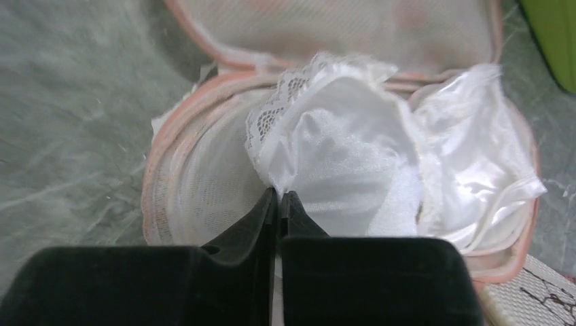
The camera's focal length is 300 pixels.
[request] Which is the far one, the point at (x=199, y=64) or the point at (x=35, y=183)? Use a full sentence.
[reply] Out of the point at (x=199, y=64) and the point at (x=35, y=183), the one further from the camera is the point at (x=199, y=64).
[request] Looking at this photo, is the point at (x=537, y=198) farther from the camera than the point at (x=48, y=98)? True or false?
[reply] True
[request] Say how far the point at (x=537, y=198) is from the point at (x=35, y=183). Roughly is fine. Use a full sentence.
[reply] As the crow flies, the point at (x=537, y=198) to the point at (x=35, y=183) is 359 mm.
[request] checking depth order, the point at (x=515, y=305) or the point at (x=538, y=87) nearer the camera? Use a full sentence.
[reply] Depth-wise, of the point at (x=515, y=305) and the point at (x=538, y=87), the nearer is the point at (x=515, y=305).
